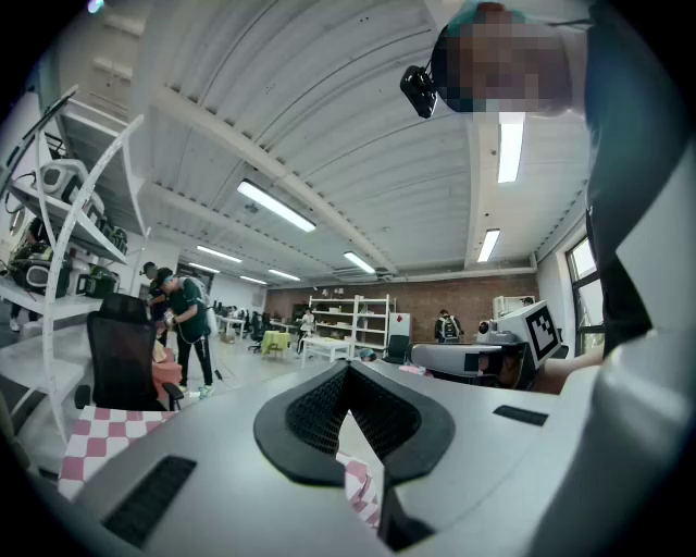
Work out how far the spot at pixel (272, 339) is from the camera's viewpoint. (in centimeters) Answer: 364.8
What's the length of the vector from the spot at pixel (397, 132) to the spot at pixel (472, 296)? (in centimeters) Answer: 409.6
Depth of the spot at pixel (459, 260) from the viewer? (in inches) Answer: 147.7
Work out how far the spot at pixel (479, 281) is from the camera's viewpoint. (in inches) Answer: 143.1
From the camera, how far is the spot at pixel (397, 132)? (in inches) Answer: 47.9
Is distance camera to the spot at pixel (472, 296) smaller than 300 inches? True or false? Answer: true
